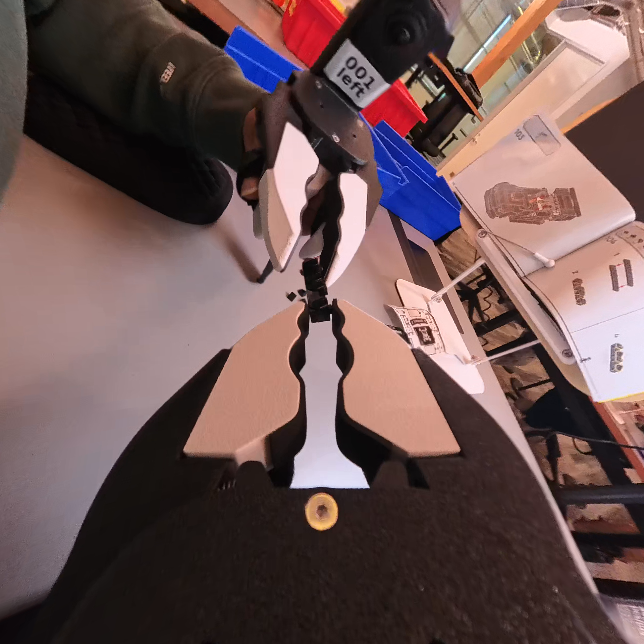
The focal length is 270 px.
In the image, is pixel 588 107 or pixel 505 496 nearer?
pixel 505 496

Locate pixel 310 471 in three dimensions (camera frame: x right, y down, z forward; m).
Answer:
(-0.010, 0.128, 0.231)

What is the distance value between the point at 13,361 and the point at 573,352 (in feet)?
1.642

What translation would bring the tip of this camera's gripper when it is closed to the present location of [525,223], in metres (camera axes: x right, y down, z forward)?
(0.272, -0.123, 0.217)

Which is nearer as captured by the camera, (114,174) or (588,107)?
(114,174)

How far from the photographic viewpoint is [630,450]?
110.6 centimetres

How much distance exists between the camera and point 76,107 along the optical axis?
25.0cm

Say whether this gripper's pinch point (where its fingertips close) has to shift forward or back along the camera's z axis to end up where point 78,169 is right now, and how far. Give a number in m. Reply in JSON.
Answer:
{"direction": "forward", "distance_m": 0.095}

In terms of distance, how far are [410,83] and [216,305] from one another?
4.403 meters

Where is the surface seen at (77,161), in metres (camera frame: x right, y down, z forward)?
(-0.214, -0.140, 0.237)

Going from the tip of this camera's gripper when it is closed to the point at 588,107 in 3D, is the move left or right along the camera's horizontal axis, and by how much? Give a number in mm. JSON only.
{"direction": "right", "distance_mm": 3627}

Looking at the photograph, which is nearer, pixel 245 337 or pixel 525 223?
pixel 245 337

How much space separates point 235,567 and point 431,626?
1.17 inches

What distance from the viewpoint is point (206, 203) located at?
0.948ft

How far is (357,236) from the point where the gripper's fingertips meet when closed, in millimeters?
65

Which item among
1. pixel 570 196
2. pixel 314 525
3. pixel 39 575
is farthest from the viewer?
pixel 570 196

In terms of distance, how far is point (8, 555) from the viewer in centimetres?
12.5

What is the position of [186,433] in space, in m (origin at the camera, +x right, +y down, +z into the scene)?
(-0.034, 0.028, 0.067)

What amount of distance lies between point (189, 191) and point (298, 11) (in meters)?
0.616

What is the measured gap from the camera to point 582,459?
2666 millimetres

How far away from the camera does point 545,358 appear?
4.898 feet

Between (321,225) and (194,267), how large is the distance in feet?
0.455

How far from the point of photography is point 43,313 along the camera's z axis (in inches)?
6.92

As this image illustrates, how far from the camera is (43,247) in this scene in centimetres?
19.4

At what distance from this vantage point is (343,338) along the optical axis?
101 millimetres

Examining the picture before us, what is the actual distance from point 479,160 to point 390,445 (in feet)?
1.544

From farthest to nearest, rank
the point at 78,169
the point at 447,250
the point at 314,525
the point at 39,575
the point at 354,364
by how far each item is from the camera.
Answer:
the point at 447,250
the point at 78,169
the point at 39,575
the point at 354,364
the point at 314,525
